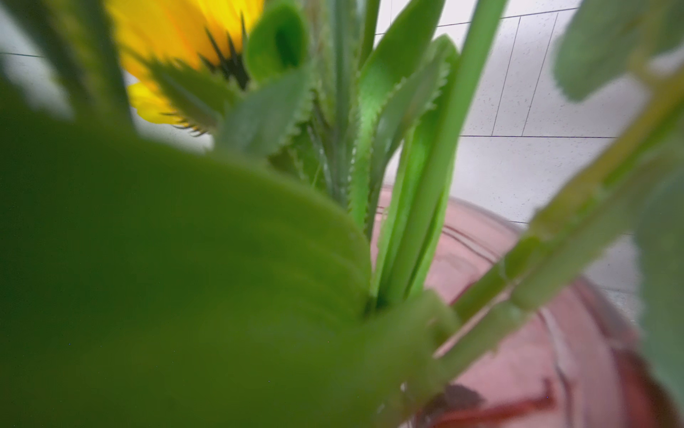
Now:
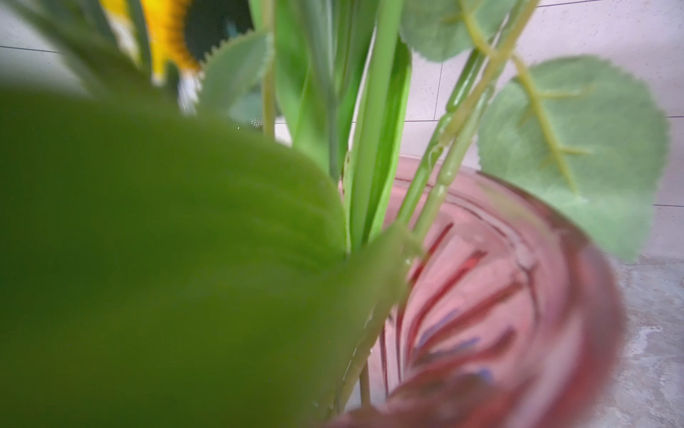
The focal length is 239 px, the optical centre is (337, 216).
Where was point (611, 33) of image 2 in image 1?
out of view
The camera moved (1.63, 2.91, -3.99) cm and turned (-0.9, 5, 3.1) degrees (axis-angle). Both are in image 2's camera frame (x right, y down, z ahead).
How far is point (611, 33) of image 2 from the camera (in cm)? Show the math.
Same point in image 1: out of view, so can't triangulate
Depth by eye ~ 31.6 cm
